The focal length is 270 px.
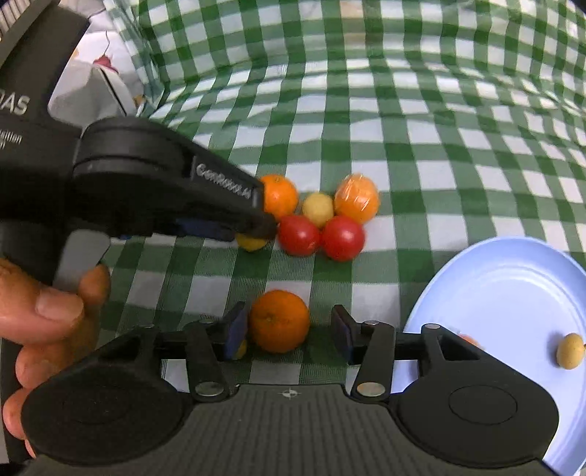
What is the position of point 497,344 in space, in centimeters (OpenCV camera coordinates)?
(13.6, 6.6, 13.3)

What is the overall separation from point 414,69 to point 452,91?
69 millimetres

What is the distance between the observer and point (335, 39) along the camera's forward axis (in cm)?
32.7

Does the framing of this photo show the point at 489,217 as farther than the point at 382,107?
No

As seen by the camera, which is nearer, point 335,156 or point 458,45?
point 335,156

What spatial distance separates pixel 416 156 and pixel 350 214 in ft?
0.33

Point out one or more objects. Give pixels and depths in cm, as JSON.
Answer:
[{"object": "plate", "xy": [513, 285], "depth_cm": 14.8}]

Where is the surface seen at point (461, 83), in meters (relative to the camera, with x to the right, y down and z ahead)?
(0.234, -0.221, 0.272)

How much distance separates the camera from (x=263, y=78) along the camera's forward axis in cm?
35.7

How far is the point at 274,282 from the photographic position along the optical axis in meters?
0.20

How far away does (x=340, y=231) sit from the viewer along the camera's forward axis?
183mm

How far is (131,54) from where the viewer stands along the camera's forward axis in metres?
0.31

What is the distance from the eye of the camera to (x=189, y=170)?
0.280 feet

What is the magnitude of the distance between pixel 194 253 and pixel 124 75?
0.35 metres

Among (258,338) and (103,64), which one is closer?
(258,338)

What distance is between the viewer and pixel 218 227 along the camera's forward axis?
138 mm

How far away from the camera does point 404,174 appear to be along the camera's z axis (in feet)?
0.72

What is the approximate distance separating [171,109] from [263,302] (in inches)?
14.55
